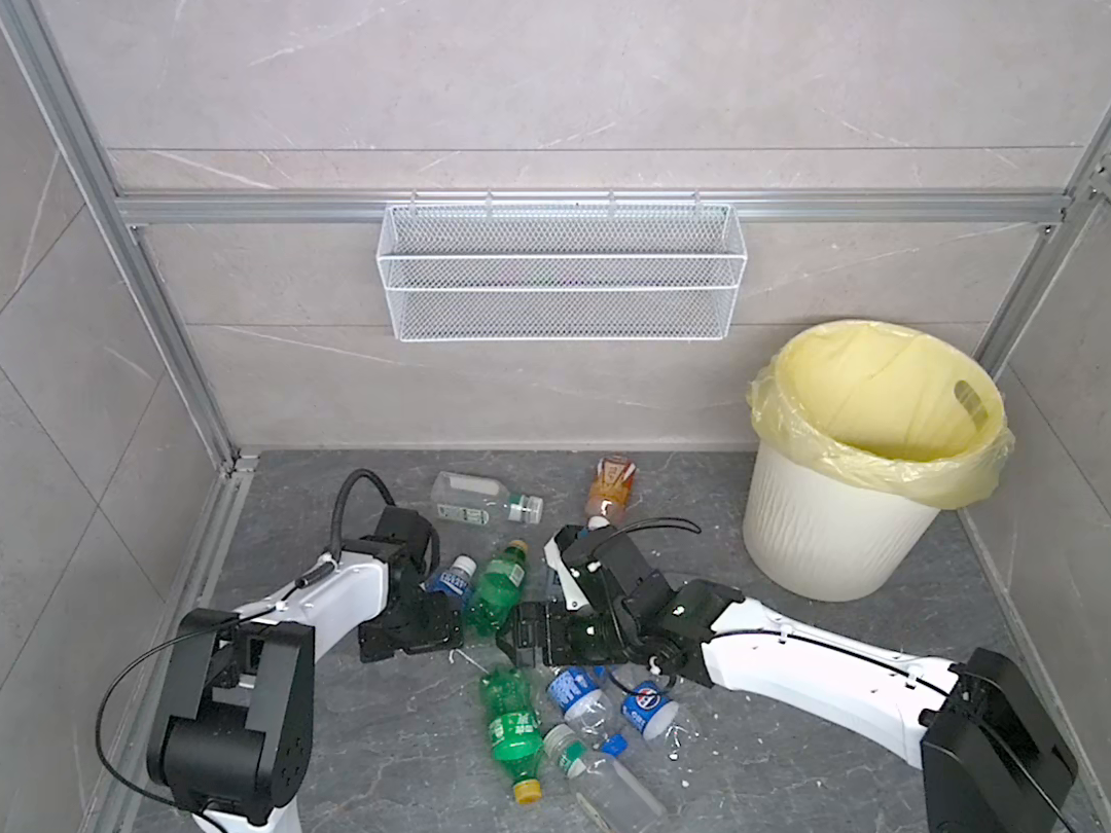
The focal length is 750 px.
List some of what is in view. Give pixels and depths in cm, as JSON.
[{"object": "amber tea bottle", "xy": [612, 477], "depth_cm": 112.2}]
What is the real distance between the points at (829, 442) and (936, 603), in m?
0.389
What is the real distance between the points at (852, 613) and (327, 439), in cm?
86.2
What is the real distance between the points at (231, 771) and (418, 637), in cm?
38.3
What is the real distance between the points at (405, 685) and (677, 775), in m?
0.358
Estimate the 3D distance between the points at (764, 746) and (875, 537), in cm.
29.0
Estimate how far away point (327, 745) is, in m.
0.914
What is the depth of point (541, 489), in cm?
118.3
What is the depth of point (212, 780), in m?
0.503
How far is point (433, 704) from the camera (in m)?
0.950
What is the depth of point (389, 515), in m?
0.822
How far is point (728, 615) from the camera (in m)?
0.613
